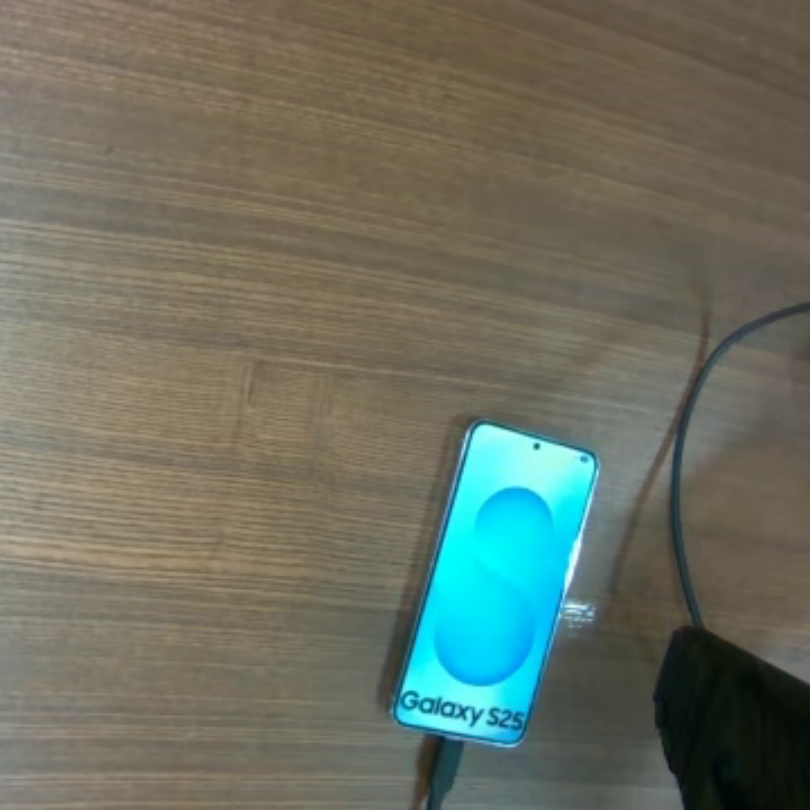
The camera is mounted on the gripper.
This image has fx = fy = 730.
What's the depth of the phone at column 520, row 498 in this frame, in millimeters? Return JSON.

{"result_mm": 341}

